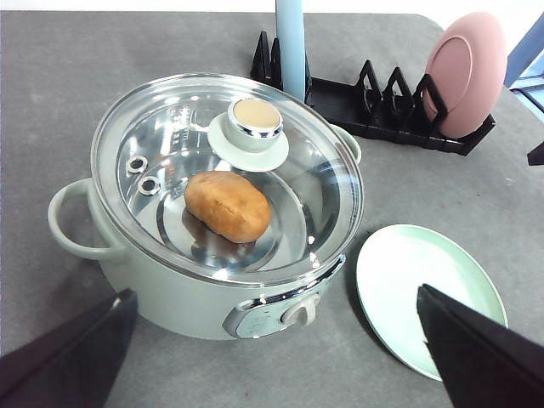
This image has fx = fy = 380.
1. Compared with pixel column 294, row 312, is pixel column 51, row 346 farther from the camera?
no
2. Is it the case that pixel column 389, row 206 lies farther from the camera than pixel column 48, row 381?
yes
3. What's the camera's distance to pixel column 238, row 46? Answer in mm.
The camera is 717 millimeters from pixel column 238, row 46.
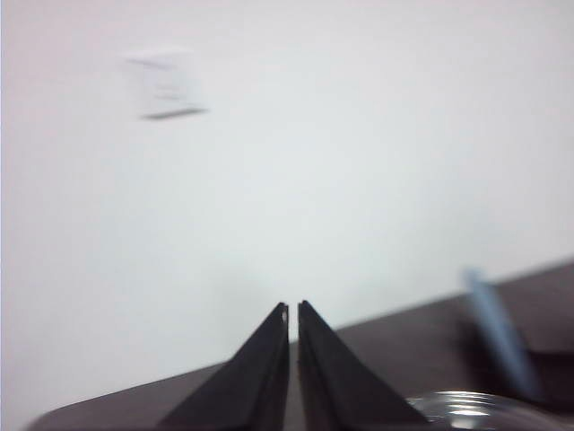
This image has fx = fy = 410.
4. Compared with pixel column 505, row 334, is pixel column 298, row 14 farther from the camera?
yes
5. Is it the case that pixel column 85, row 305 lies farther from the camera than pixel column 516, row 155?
no
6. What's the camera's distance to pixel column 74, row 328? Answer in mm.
The camera is 710 millimeters from pixel column 74, row 328.
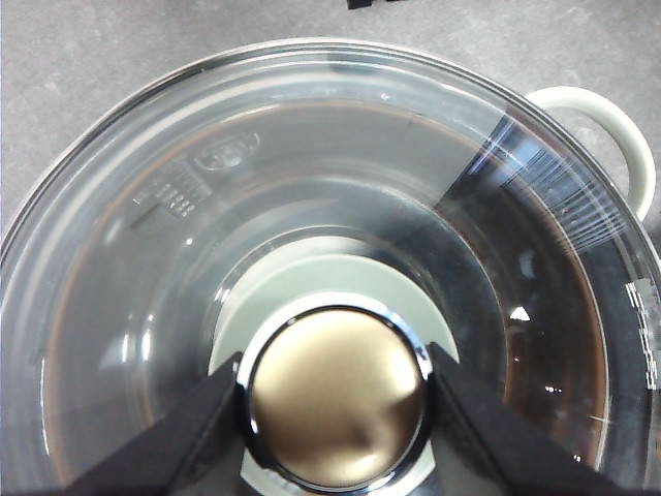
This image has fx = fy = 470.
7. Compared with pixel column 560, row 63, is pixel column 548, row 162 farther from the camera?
no
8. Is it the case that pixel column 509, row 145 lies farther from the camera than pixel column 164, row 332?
no
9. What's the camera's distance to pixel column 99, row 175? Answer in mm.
The camera is 168 millimeters from pixel column 99, row 175.
